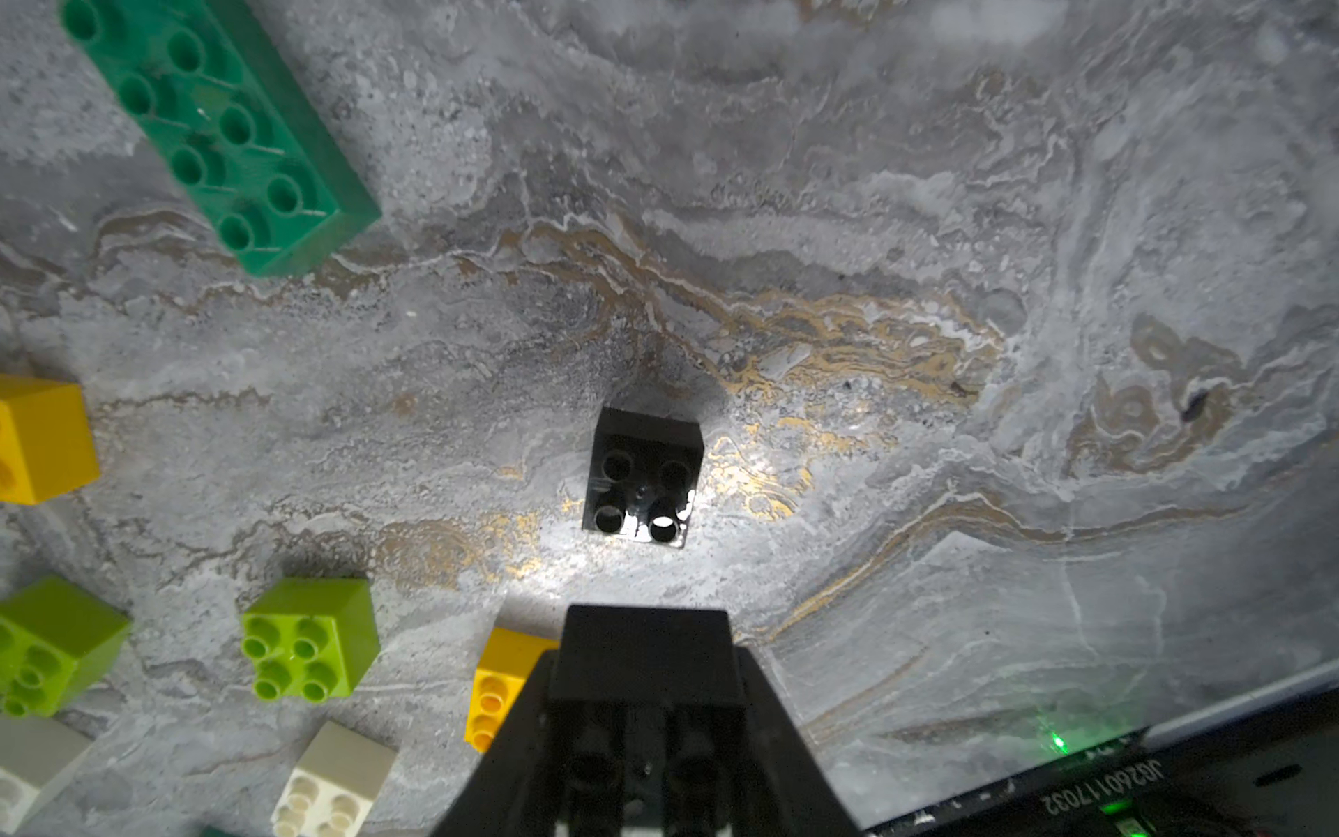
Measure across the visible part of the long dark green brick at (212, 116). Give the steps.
True size ≈ 3.7 cm
Endpoints: (161, 154), (284, 64)
Apparent size = sqrt((284 - 161)^2 + (154 - 64)^2) = 152 px
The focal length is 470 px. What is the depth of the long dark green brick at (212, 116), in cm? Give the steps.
Distance = focal length * true size / apparent size = 470 * 3.7 / 152 = 11.4 cm
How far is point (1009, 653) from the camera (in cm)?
17.3
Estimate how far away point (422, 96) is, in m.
0.128
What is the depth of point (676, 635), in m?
0.084
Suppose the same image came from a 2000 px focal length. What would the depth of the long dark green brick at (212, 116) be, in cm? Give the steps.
Distance = focal length * true size / apparent size = 2000 * 3.7 / 152 = 48.7 cm
